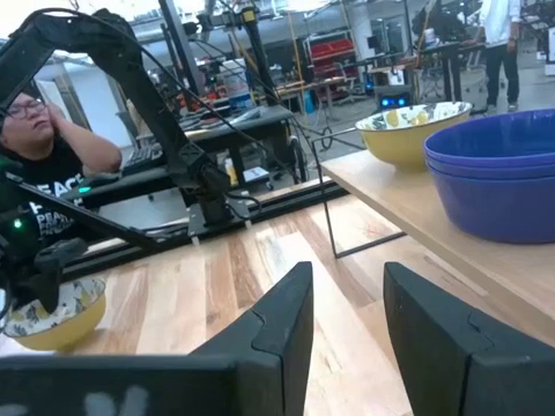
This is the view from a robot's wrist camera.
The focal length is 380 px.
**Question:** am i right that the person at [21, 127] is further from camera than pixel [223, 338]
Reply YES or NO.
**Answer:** YES

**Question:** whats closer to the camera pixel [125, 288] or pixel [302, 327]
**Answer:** pixel [302, 327]

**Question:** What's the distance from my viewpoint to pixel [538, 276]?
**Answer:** about 0.184 m

